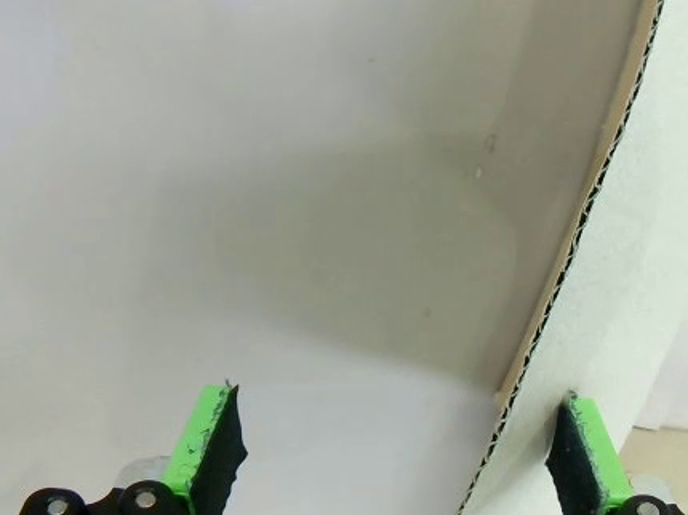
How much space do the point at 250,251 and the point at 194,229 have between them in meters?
0.03

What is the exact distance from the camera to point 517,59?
27.6cm

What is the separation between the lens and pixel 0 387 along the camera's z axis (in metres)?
0.27

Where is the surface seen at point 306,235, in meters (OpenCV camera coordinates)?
(-0.018, -0.010, 0.279)

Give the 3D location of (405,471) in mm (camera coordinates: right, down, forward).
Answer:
(35, 123, 319)

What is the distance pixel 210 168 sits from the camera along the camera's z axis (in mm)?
264

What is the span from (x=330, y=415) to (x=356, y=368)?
30mm

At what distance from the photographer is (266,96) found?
0.26m

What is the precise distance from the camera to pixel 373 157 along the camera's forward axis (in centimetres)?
27.6

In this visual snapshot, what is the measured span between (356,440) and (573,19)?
0.844 ft

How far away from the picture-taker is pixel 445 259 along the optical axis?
0.963 ft

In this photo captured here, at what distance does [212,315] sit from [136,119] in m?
0.10

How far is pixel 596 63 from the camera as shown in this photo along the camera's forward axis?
0.926 ft

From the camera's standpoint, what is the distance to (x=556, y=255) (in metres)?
0.30

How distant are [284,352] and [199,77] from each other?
14.1 cm

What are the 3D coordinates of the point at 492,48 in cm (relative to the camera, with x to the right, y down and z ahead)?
(7.4, -10.5, 27.2)

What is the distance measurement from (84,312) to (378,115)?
174 millimetres

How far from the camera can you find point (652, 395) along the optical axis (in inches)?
13.17
